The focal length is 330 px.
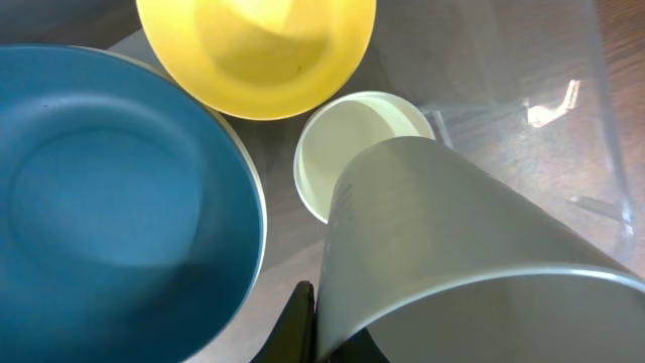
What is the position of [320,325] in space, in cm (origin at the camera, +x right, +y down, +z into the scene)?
(-0.1, 3.1, 7.2)

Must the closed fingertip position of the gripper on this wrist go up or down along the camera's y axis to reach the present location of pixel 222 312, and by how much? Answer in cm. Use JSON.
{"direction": "down", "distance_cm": 5.4}

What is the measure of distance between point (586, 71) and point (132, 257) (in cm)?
39.0

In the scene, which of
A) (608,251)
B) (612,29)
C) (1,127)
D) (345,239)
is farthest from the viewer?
(608,251)

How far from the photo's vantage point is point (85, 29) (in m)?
0.21

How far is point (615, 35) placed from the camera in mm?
265

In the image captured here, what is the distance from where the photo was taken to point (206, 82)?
0.20 m

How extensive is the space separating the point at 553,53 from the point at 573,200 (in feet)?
0.46

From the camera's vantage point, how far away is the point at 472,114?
26.9 centimetres

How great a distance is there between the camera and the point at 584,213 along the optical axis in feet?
1.03

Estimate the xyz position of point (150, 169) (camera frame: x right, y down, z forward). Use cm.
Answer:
(-12.0, -0.9, 22.6)

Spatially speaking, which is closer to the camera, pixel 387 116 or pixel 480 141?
pixel 387 116

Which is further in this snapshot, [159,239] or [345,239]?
[159,239]

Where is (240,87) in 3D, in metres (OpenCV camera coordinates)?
(-0.055, -0.062, 0.213)

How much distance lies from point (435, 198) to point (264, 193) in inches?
7.52

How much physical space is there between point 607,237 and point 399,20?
11.86 inches

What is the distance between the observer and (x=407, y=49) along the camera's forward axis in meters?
0.25

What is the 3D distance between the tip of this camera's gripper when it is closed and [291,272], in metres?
0.20

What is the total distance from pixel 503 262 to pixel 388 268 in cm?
2.3

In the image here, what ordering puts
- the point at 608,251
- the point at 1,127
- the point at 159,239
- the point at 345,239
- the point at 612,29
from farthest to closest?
the point at 608,251 → the point at 612,29 → the point at 159,239 → the point at 1,127 → the point at 345,239

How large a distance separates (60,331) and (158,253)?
7.7 cm

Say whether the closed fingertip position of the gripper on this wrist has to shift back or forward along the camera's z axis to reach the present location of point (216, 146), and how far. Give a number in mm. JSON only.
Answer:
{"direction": "forward", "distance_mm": 108}

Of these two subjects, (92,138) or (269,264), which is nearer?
(92,138)

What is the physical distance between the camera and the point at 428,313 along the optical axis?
0.12 metres

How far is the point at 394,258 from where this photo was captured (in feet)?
0.24

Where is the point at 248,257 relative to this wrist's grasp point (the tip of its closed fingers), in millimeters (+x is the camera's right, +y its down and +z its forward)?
(-49, 16, 122)

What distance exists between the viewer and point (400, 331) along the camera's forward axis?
11.9 centimetres
